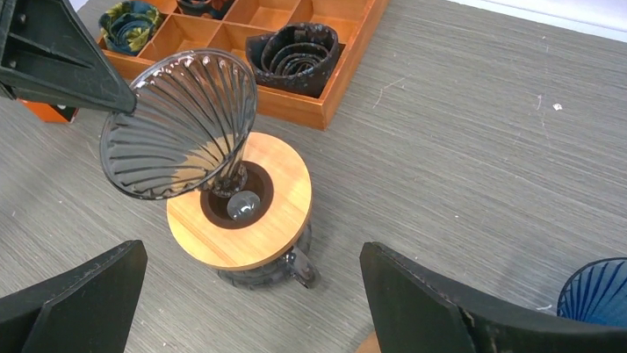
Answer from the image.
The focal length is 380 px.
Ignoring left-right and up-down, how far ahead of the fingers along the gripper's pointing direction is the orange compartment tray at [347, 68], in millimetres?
312
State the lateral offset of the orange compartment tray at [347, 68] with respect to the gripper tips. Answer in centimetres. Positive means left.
-10.5
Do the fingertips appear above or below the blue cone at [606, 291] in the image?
above
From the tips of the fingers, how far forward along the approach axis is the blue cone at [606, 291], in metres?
0.039
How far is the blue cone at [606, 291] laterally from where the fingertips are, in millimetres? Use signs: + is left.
-248
